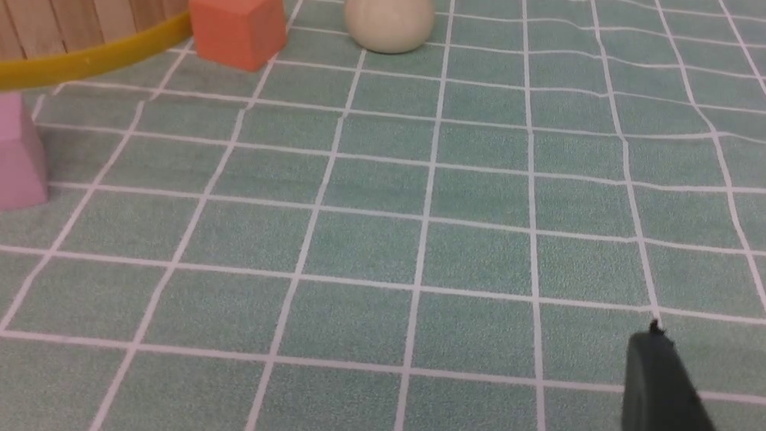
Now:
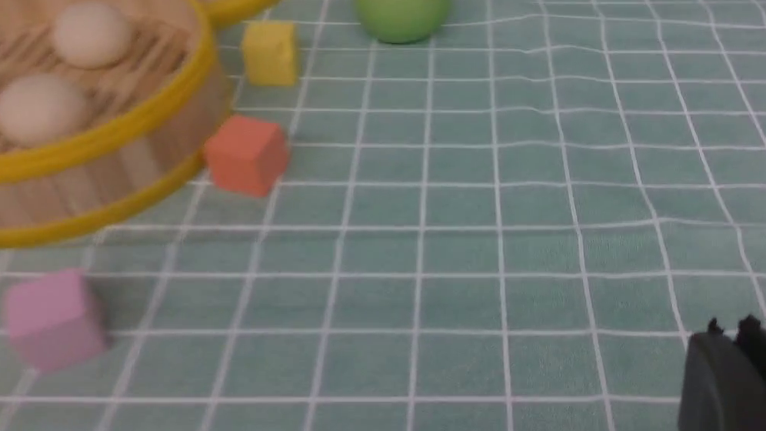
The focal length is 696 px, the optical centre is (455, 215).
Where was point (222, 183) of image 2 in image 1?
[207, 52]
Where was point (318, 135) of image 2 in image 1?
[325, 23]
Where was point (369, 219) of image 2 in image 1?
[377, 106]
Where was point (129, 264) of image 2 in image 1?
[87, 119]
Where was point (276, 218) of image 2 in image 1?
[267, 93]
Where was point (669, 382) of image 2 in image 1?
[731, 300]
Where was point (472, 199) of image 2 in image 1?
[498, 99]
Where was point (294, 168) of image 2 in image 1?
[294, 50]
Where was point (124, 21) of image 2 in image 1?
out of view
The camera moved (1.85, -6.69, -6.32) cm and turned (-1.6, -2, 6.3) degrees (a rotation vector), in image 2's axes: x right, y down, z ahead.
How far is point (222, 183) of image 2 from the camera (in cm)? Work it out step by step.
Same point in image 1: (207, 52)
Lens distortion: small
With the camera's turn undone = (207, 52) rotated by (1.6, 2, -6.3) degrees = (215, 60)
Shift in y = 60 - 183 = -123 px
Pixels from centre = 60 - 215 = -155 px
Depth = (focal length * move down - pixels from centre * move ahead) / shift = (696 * (-6.69) - (-155) * (-6.32)) / (-123) = (-4656.24 - 979.6) / (-123) = -5635.84 / (-123) = 45.8 cm
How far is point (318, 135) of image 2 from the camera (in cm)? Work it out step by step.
Same point in image 1: (325, 23)
Lens distortion: small
With the camera's turn undone = (325, 23) rotated by (1.6, 2, -6.3) degrees = (328, 17)
Shift in y = 17 - 135 = -118 px
Pixels from centre = 17 - 215 = -198 px
Depth = (focal length * move down - pixels from centre * move ahead) / shift = (696 * (-6.69) - (-198) * (-6.32)) / (-118) = (-4656.24 - 1251.36) / (-118) = -5907.6 / (-118) = 50.1 cm
